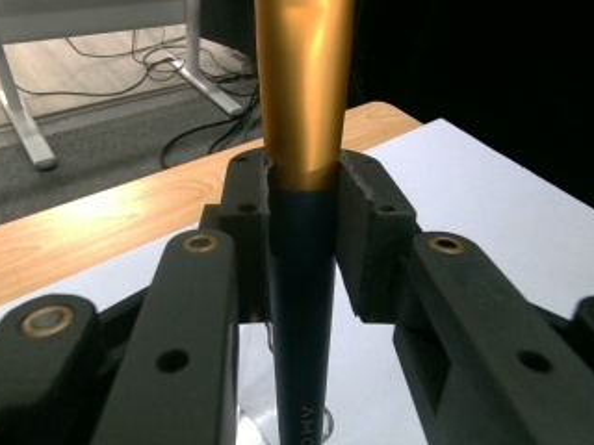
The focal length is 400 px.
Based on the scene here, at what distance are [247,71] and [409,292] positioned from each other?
206.3 cm

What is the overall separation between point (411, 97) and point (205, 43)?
132.6 cm

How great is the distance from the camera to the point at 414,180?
0.448m

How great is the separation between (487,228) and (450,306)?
15.29 inches

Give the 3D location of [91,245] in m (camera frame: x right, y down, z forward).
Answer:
(-0.175, 0.020, 0.335)

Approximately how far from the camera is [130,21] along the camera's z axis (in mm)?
1468

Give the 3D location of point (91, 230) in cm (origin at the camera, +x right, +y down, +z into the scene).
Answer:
(-18.1, 0.7, 34.7)

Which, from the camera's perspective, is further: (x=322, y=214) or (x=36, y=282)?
(x=36, y=282)

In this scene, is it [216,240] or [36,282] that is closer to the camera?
[216,240]

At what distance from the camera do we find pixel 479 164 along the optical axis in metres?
0.493

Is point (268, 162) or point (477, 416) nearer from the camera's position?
point (477, 416)

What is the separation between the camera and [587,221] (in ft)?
1.480

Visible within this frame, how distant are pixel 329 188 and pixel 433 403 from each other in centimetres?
5.5

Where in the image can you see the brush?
(305,186)

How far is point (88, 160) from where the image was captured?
4.435 feet

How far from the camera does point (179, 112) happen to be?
1.670 m

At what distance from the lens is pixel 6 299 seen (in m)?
0.286

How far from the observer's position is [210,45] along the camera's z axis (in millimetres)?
2134
